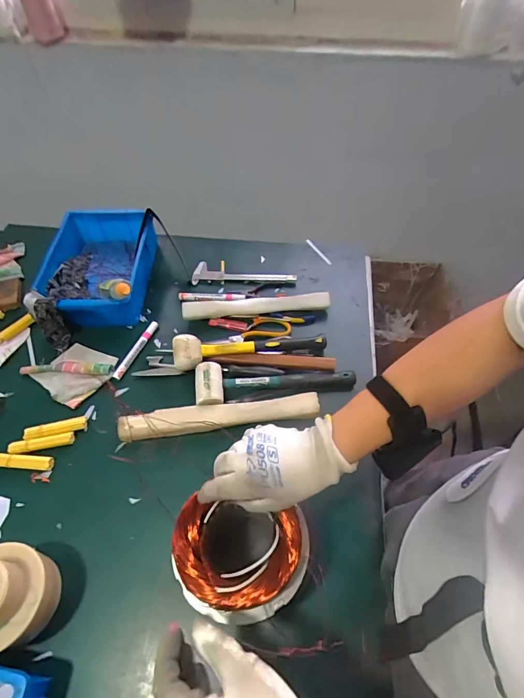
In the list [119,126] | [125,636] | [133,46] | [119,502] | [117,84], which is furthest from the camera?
[119,126]

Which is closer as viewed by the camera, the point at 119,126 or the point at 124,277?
the point at 124,277

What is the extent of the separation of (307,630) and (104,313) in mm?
628

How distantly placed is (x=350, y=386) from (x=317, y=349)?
94 mm

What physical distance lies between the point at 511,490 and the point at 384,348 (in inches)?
36.41

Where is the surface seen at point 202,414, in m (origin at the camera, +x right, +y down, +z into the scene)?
(-0.100, 0.109, 0.638)

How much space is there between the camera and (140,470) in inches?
24.42

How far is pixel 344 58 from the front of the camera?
37.92 inches

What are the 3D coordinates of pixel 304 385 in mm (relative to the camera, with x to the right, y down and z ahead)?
(78, 66, 698)

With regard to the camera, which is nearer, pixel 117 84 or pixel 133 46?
pixel 133 46

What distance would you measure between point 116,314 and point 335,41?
0.831 m

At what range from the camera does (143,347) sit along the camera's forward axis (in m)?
0.754

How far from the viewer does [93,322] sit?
2.519 feet

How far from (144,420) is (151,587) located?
0.791ft

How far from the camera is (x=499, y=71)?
94.4 cm

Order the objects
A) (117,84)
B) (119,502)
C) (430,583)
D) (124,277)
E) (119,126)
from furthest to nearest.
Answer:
1. (119,126)
2. (117,84)
3. (124,277)
4. (119,502)
5. (430,583)

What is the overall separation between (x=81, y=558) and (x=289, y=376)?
42.4 centimetres

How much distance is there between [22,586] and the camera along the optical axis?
1.494 ft

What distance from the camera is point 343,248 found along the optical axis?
0.915 meters

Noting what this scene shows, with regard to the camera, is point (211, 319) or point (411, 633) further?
point (211, 319)

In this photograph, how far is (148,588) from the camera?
1.736 feet

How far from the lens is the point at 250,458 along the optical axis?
362 mm

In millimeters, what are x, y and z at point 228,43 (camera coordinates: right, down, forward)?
(-85, -780, 976)
